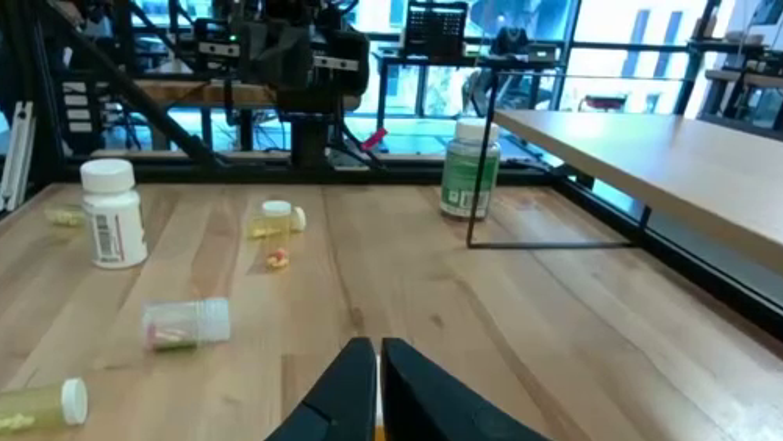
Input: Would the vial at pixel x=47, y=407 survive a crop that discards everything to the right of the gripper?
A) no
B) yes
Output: B) yes
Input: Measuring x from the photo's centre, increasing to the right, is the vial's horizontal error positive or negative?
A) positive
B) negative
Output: B) negative
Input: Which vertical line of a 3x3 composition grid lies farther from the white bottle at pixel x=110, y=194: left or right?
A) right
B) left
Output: A) right
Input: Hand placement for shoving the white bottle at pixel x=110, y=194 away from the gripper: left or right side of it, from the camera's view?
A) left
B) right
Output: B) right
